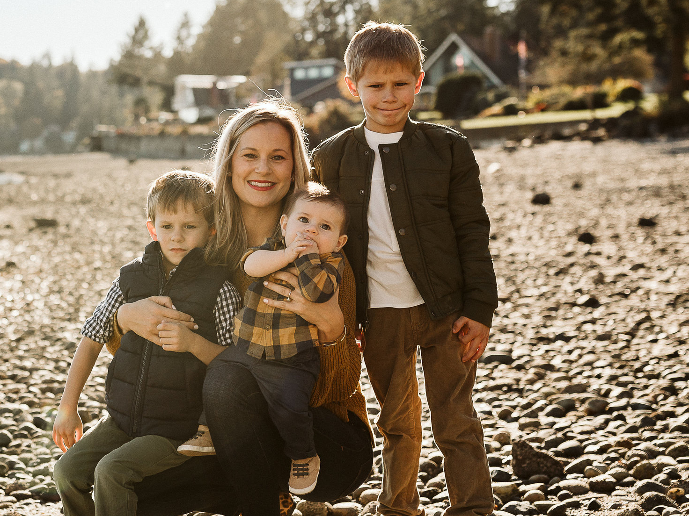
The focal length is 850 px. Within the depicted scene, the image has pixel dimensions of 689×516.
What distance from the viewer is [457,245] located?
129 inches

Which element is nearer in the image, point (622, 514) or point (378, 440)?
point (622, 514)

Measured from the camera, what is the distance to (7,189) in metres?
30.6

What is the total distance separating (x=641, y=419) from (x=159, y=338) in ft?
9.80

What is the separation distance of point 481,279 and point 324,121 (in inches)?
1120

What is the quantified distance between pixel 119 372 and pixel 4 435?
2.37 meters

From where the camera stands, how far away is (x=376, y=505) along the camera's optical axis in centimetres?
385

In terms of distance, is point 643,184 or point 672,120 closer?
point 643,184

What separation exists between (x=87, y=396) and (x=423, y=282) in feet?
10.7

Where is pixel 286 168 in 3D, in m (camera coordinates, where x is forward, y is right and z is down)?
(3.17, -0.22, -0.34)

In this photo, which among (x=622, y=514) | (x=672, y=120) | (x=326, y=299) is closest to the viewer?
(x=326, y=299)

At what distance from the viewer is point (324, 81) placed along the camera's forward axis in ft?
204

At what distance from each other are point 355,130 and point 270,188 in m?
0.44

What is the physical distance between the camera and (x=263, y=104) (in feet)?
10.6

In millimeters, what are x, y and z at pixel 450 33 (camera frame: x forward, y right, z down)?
(65629, 8028, -17179)

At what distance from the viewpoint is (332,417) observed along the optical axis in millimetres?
3109

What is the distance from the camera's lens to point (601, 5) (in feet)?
96.1

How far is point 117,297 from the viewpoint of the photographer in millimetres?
3104

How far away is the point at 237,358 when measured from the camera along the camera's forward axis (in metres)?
2.91

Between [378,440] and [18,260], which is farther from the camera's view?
[18,260]

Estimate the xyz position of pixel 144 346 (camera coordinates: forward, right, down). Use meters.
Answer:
(3.01, -0.71, 0.32)

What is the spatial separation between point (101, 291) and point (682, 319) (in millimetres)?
6146

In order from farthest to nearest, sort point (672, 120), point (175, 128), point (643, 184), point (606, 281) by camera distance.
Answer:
point (175, 128) > point (672, 120) > point (643, 184) > point (606, 281)
